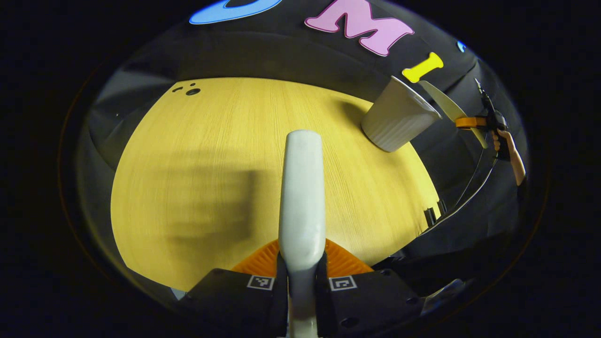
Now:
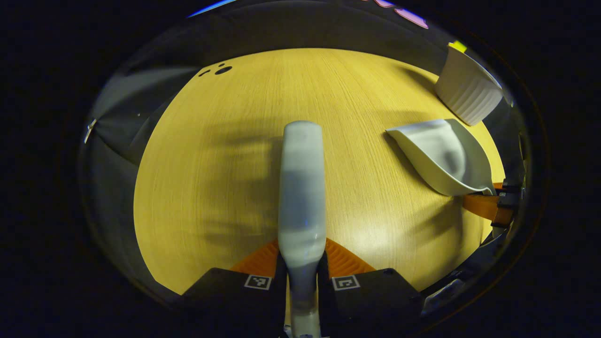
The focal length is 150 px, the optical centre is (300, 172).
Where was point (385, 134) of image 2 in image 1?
hidden
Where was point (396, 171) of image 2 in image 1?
hidden
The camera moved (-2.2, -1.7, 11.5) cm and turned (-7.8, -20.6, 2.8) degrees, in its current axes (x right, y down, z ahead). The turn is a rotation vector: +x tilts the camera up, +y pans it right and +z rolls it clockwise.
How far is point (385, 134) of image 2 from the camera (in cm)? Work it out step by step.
In image 1: hidden, so can't triangulate
Depth by eye ≈ 19.4 cm
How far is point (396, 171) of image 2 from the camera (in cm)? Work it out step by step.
In image 1: hidden, so can't triangulate
Depth by eye ≈ 17.3 cm
